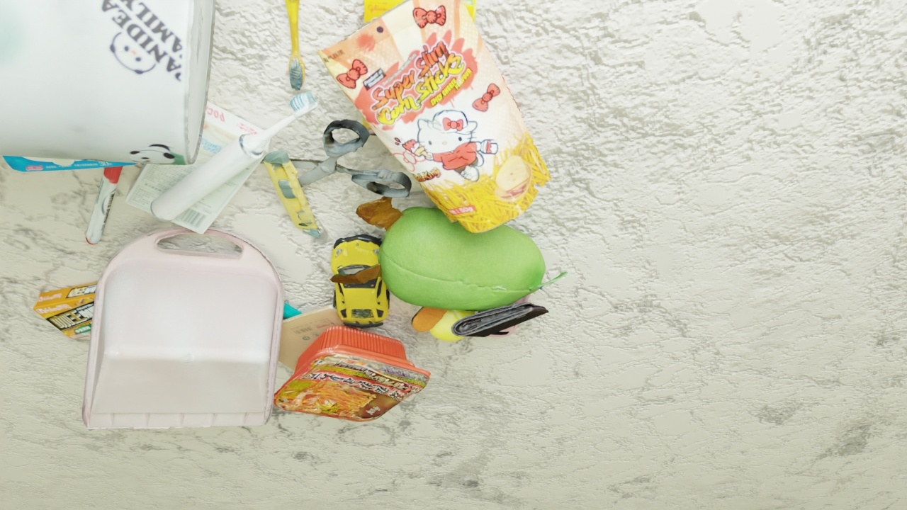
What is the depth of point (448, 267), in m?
0.670
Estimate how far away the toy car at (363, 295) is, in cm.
78.5
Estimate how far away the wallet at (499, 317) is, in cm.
76.5
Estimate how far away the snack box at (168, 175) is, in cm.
64.3
